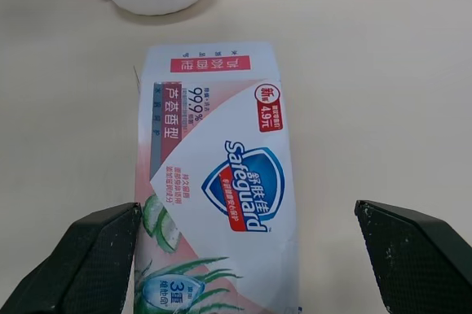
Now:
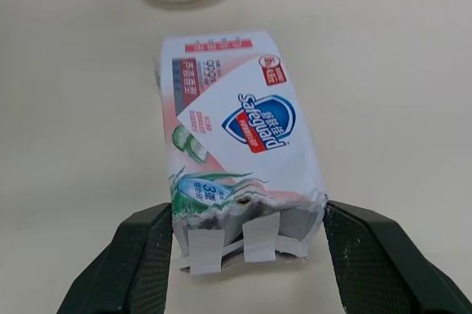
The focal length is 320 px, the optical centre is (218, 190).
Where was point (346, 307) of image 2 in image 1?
on the gripper
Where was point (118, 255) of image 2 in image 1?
on the gripper
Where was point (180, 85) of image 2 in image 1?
[160, 126]
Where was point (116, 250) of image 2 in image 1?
on the gripper
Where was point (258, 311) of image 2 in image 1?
out of view
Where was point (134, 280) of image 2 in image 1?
on the gripper
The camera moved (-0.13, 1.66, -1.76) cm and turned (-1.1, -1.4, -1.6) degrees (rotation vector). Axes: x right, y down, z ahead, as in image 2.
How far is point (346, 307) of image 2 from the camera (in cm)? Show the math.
Same point in image 1: it moves with the camera, so can't triangulate
Estimated depth ≈ 8.6 cm
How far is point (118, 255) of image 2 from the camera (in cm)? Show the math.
Same point in image 1: it moves with the camera, so can't triangulate
Estimated depth ≈ 6.7 cm
